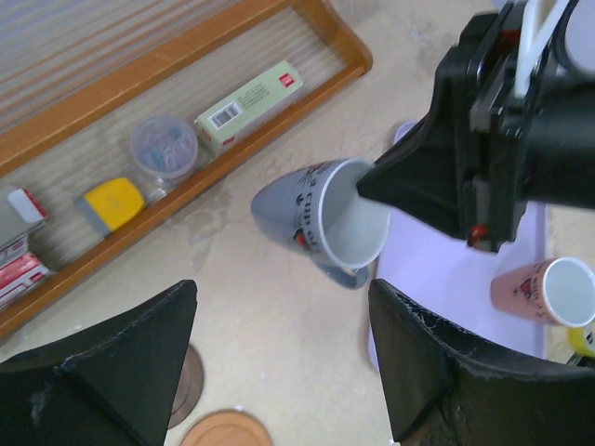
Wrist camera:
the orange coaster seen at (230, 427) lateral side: Left.
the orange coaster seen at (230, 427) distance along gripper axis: 7 millimetres.
